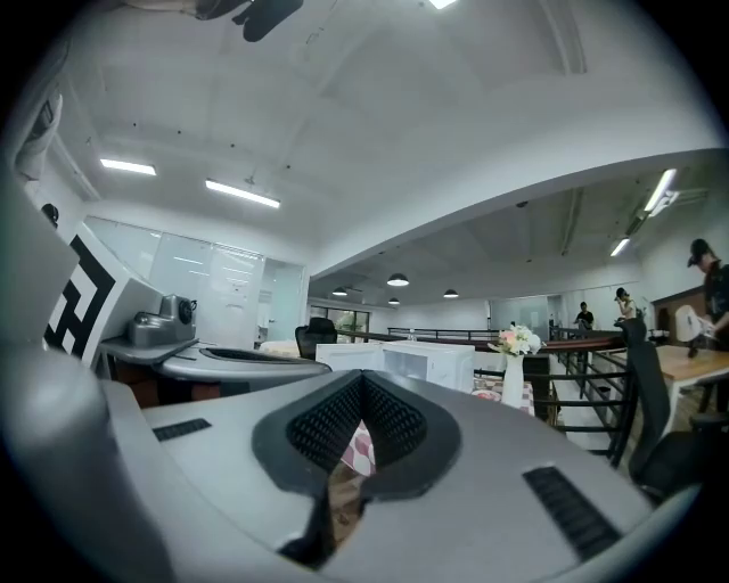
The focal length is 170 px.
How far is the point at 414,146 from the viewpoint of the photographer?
196.1 cm

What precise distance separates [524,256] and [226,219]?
733.5 cm

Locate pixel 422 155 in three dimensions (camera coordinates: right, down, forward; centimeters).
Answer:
(71.6, -172.9, 183.7)

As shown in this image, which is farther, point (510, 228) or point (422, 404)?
point (510, 228)

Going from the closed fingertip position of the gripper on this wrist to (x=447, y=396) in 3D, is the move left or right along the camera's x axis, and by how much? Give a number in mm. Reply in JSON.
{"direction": "right", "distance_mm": 44}

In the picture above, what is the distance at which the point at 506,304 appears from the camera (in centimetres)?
477.8

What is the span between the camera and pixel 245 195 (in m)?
2.10

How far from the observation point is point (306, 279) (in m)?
3.87

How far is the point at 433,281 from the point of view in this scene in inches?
236.42

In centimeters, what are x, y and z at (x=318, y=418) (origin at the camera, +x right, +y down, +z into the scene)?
(-2.2, 5.8, 6.5)

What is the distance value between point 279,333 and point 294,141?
12.353ft

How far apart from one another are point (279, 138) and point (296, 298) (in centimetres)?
316.7

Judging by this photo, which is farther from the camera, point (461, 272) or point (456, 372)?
point (461, 272)

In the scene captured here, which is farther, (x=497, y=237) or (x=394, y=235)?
(x=497, y=237)

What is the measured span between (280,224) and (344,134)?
232.9 cm

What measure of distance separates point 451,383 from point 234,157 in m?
4.08

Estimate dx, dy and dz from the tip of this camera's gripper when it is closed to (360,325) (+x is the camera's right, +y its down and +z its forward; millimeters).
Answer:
(-231, 1345, 6376)

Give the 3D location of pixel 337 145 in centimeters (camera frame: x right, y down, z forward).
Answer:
(-45.3, -224.6, 220.1)

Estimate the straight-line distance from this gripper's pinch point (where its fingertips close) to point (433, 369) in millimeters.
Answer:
671

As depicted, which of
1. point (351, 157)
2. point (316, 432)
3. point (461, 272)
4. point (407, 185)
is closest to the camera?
point (316, 432)

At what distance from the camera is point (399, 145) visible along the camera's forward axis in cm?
211.6

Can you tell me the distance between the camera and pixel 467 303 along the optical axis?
5483 millimetres

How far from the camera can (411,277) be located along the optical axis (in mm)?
5932

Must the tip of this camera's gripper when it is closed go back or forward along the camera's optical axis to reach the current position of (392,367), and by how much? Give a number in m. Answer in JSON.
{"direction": "forward", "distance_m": 0.883}

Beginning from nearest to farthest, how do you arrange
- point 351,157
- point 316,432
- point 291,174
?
1. point 316,432
2. point 351,157
3. point 291,174

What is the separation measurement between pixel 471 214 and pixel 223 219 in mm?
4266

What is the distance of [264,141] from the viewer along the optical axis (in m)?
1.99
